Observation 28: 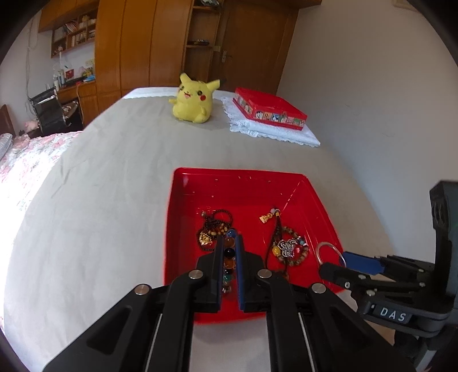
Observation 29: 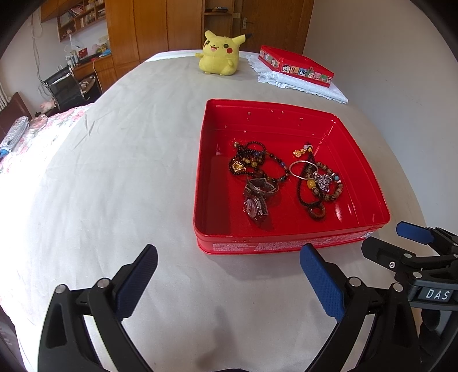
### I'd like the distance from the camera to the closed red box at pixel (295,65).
It's roughly 47.6 cm from the lens.

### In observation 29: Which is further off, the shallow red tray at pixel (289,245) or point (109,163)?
Looks like point (109,163).

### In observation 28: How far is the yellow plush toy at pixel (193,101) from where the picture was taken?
Somewhere near 45.8 cm.

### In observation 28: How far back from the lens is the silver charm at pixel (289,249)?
Around 27.5 cm.

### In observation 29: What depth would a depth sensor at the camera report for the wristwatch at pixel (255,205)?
20.9 cm.

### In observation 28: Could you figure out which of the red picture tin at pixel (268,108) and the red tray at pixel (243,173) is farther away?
The more distant is the red picture tin.

